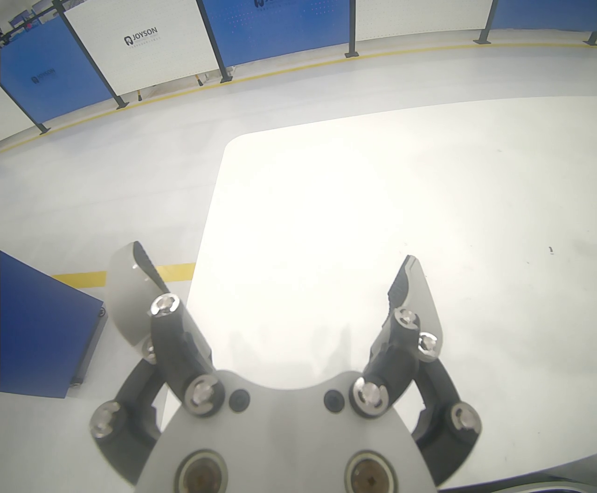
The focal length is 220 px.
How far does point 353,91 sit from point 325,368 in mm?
2470

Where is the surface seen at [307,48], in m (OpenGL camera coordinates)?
(0.206, 2.340, -2.555)

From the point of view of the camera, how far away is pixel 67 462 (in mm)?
821

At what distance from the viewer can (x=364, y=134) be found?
0.455 meters

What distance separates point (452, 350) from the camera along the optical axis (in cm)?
22.3

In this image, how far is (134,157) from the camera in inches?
81.88

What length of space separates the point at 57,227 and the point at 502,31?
189.81 inches

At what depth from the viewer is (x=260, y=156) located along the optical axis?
469mm

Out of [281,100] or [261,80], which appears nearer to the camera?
[281,100]

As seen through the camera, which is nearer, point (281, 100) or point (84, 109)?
point (281, 100)

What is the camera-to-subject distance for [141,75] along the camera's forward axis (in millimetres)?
2777

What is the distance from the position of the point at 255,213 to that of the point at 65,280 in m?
1.706

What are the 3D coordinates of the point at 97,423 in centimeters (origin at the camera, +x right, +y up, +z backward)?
(-5.8, -5.4, -6.2)

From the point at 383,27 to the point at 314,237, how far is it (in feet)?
10.522

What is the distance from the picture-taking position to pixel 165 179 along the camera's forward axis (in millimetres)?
1771

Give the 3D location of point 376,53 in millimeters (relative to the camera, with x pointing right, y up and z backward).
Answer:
(970, 2158, -2391)

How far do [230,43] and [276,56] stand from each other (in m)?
0.550

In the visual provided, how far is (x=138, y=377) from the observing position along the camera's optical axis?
0.078m

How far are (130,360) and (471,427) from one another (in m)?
1.359

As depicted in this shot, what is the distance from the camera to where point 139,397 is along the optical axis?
0.073 m

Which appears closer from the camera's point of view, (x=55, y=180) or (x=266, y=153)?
(x=266, y=153)

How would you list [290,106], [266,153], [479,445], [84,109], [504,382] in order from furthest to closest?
[84,109], [290,106], [266,153], [504,382], [479,445]

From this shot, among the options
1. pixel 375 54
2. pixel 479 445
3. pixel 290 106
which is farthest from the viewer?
pixel 375 54
